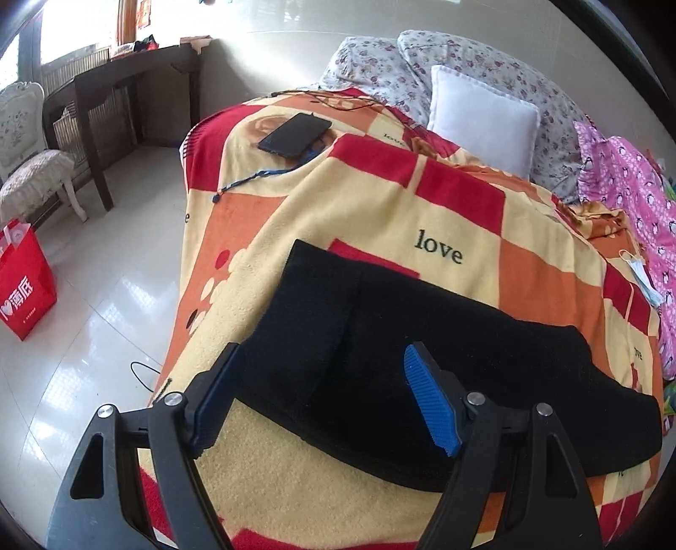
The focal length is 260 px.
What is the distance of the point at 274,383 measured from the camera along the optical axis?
132 mm

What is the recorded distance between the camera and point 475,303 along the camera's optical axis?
17.7 cm

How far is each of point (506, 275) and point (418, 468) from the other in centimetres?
22.5

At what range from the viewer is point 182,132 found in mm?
1457

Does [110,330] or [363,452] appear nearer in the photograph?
[363,452]

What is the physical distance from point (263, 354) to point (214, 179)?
0.409 metres

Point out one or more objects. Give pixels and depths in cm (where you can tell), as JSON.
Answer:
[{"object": "black phone", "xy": [296, 134], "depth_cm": 40.8}, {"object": "pink patterned garment", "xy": [634, 191]}, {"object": "face mask", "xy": [642, 275]}, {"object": "white pillow", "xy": [482, 114], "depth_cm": 56.3}]

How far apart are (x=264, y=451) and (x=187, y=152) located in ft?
1.819

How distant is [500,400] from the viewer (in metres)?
0.136

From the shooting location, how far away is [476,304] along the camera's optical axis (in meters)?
0.175

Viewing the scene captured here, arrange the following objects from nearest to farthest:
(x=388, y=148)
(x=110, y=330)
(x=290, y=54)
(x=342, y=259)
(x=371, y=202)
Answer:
(x=342, y=259), (x=371, y=202), (x=388, y=148), (x=110, y=330), (x=290, y=54)

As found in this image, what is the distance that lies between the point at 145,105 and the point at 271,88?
120.5 centimetres

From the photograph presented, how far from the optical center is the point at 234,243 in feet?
1.250

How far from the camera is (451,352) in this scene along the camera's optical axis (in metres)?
0.152

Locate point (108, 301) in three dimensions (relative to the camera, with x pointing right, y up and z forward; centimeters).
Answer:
(-79.4, -9.0, 71.0)

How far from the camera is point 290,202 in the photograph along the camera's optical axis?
10.07 inches

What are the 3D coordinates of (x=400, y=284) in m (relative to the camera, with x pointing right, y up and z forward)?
(0.053, -0.006, 0.178)

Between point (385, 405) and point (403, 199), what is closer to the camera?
point (385, 405)
